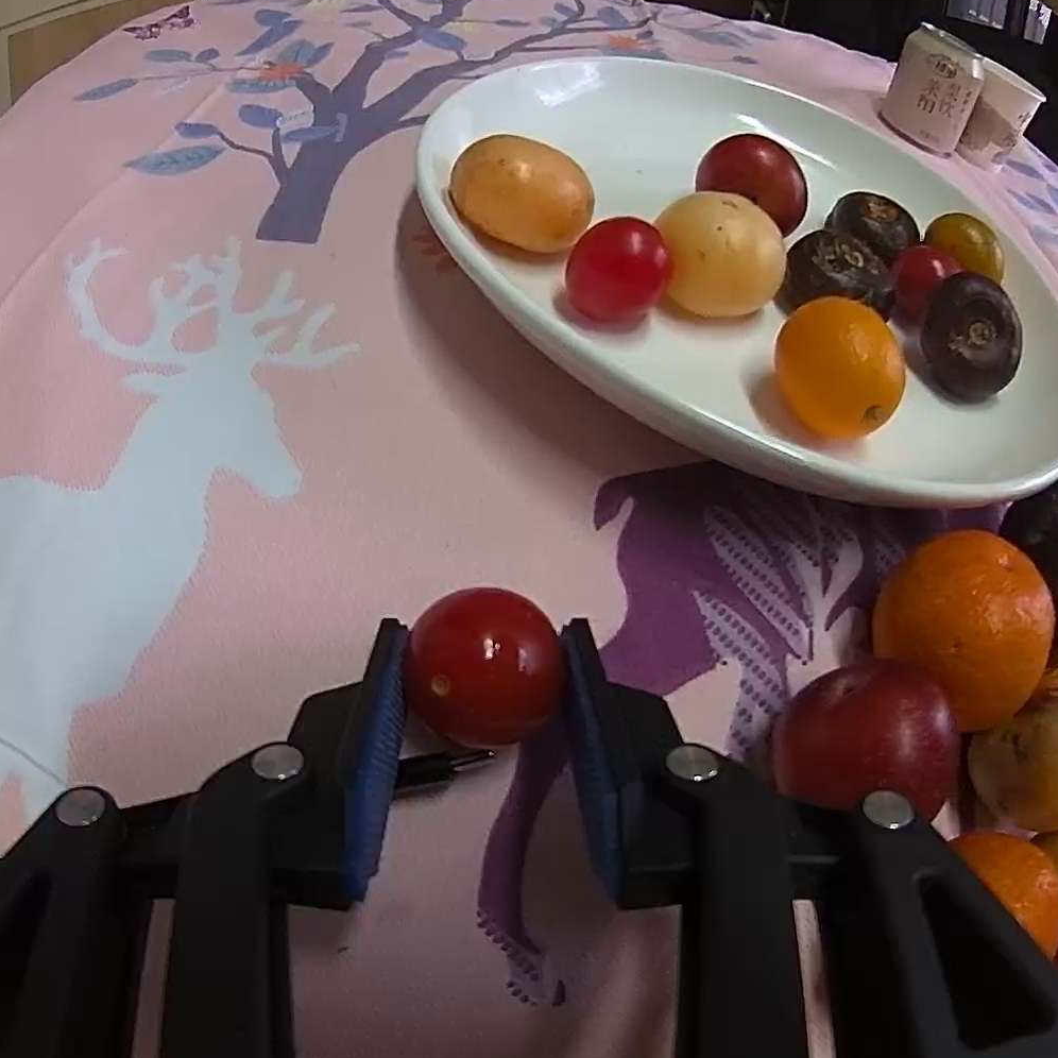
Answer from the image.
Starting a slow downward pan at the top of the picture, which would a viewer see before the other: the round cherry tomato @ (481, 669) or the dark purple fruit @ (971, 334)?
Answer: the dark purple fruit
If someone meant to list the round cherry tomato @ (481, 669) and the dark purple fruit @ (971, 334) from right to left but mistakenly went left to right, which would they name first, the round cherry tomato @ (481, 669) or the dark purple fruit @ (971, 334)?
Answer: the round cherry tomato
With x set to the round cherry tomato @ (481, 669)'s center column, would img[:, x:] contain the dark purple fruit @ (971, 334)'s center?
Answer: yes
Rotate the picture 90 degrees anticlockwise: which edge, bottom or top, is the red fruit @ (871, 727) now closer to?
Answer: top
Pulled directly away from the camera, would the dark purple fruit @ (971, 334) lead the way ahead of the red fruit @ (871, 727)?
Answer: yes
